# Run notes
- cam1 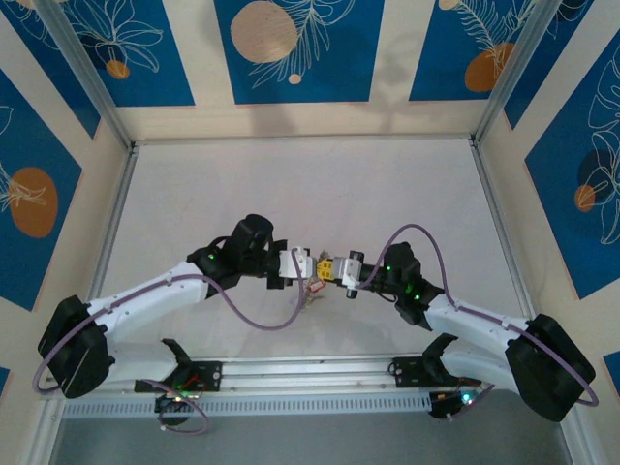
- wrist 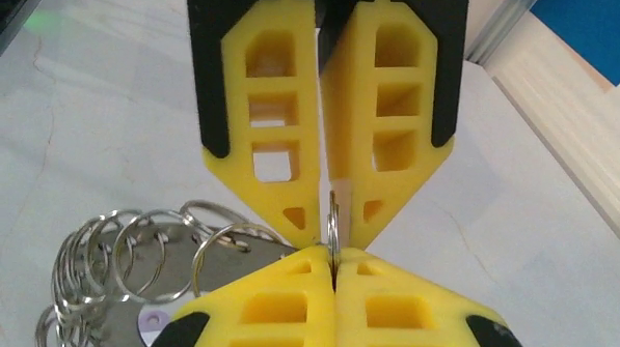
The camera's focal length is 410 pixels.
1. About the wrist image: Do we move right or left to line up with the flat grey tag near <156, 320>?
Left.
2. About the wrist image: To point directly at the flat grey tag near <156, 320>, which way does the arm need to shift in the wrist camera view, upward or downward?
Down.
